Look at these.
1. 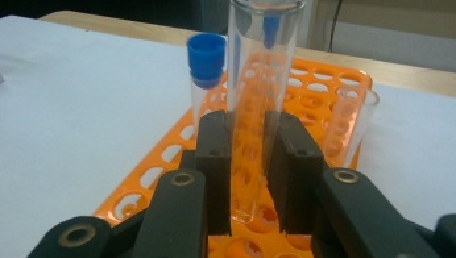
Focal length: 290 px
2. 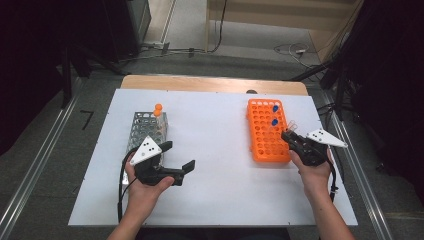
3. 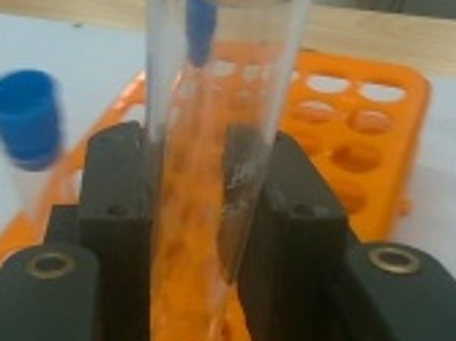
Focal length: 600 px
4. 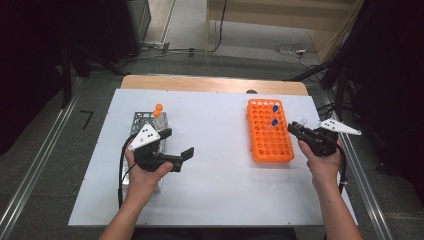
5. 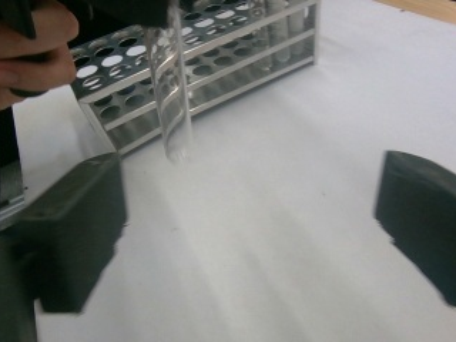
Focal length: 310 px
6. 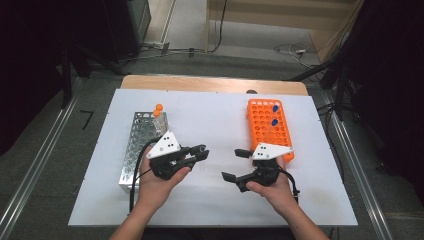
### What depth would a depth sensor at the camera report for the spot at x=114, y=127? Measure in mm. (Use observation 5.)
290 mm

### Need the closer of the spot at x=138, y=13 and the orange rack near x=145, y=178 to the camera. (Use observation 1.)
the orange rack near x=145, y=178

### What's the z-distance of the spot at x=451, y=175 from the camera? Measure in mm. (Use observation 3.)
288 mm

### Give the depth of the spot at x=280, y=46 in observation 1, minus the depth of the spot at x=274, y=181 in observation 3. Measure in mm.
-24 mm

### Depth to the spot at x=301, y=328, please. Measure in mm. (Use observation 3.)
85 mm

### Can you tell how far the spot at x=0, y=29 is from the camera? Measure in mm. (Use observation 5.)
157 mm

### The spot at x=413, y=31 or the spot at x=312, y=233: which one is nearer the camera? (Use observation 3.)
the spot at x=312, y=233

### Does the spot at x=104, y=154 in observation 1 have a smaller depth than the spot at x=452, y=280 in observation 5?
no

